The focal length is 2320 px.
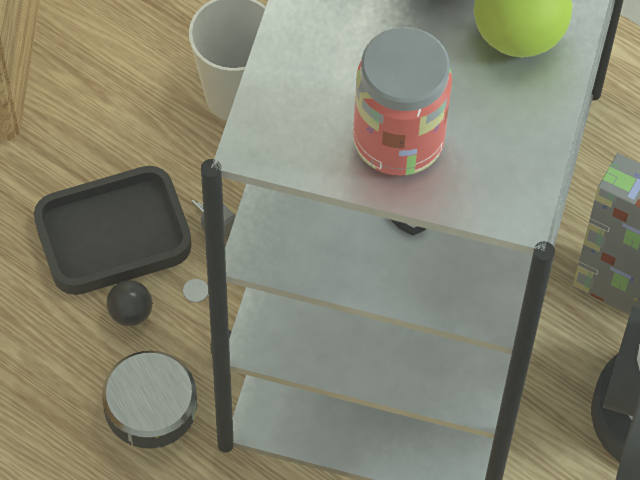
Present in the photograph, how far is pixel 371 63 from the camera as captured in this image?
5.132 feet

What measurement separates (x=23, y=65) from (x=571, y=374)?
60.3 cm

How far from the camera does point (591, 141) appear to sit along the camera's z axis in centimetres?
224.9

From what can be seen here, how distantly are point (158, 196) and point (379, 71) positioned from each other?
0.681 meters

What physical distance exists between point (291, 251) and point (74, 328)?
0.409 metres

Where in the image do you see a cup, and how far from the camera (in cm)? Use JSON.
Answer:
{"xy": [224, 46], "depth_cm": 224.1}

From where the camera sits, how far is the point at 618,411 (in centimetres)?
203.3

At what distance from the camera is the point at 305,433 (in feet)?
6.861

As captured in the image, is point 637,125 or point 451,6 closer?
point 451,6

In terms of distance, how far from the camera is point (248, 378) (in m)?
2.116

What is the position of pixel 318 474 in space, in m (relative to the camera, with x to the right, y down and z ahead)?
(-0.001, 0.211, 2.084)

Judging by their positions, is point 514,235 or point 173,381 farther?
point 173,381

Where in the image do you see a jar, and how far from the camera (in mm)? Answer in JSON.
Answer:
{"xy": [402, 101], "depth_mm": 1552}

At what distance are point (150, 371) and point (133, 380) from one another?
1.7 centimetres

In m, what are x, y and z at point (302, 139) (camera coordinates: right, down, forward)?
(-0.013, -0.072, 1.655)

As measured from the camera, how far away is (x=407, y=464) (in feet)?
6.821

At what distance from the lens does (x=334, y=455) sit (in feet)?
6.830

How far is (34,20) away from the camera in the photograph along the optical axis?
2286 millimetres
